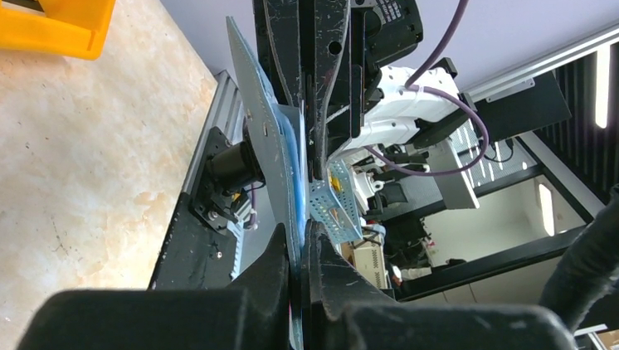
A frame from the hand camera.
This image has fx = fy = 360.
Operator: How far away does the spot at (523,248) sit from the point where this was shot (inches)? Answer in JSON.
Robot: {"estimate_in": 158.4}
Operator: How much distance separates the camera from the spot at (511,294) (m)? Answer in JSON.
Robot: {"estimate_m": 3.876}
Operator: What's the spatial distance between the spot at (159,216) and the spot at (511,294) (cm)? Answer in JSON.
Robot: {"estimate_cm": 438.9}
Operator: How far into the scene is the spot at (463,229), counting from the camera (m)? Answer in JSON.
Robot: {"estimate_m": 4.437}
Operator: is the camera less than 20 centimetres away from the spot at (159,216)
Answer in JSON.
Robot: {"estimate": false}
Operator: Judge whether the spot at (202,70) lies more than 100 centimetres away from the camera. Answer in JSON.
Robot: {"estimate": false}
